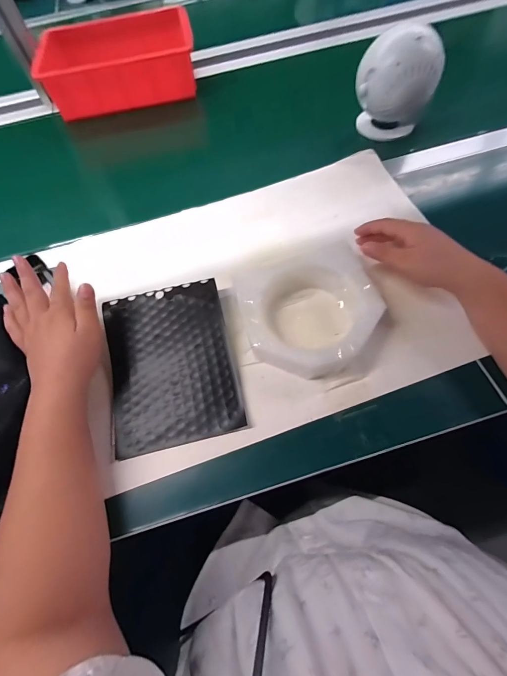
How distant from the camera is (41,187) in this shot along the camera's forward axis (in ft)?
2.195

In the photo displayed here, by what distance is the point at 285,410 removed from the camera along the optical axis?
329 millimetres

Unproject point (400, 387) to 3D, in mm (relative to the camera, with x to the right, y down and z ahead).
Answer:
(154, 52, 335)

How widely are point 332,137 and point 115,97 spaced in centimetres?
43.6

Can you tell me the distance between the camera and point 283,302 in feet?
1.209

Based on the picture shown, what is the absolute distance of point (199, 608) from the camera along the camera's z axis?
376 mm

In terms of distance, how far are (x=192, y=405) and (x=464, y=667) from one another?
25.8 centimetres

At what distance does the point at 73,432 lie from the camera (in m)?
0.288

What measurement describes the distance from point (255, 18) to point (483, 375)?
122.6 centimetres

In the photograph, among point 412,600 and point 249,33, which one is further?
point 249,33

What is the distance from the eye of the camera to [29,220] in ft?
2.176

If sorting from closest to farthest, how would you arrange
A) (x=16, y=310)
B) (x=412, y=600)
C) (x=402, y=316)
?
(x=412, y=600), (x=16, y=310), (x=402, y=316)

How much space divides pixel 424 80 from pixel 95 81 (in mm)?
559

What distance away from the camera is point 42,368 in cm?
29.5

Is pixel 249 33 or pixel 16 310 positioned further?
pixel 249 33

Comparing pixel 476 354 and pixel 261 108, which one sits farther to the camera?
pixel 261 108

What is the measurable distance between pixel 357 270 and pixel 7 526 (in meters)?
0.399

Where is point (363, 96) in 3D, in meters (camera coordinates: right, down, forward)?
(0.167, -0.365, 0.466)

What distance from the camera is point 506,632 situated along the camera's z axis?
0.625ft

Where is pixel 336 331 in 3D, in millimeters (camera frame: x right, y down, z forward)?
(94, -8, 360)

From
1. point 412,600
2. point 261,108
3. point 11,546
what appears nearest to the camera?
point 412,600

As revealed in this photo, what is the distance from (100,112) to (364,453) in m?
0.756

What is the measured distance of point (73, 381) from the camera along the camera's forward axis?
29.2 cm
